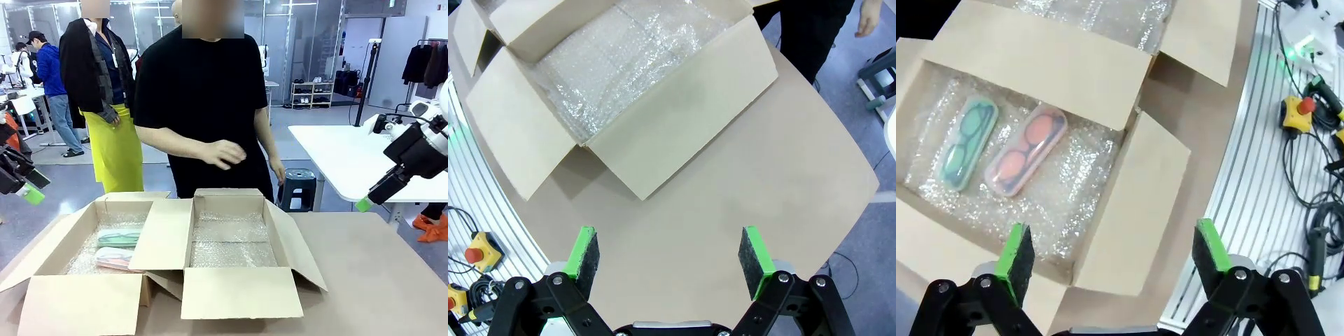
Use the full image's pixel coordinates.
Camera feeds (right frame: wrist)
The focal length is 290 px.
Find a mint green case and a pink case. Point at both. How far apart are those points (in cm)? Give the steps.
Mint green case: pixel (968, 142), depth ≈ 44.8 cm
Pink case: pixel (1025, 150), depth ≈ 46.4 cm
Offset across the image ≈ 10.0 cm
Depth offset = 46.4 - 44.8 = 1.6 cm
Total distance = √(offset across the image² + depth offset²) = √(10.0² + 1.6²) = 10.1 cm
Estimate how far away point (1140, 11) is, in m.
0.526
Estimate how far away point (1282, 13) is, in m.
0.767
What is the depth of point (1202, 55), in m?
0.422
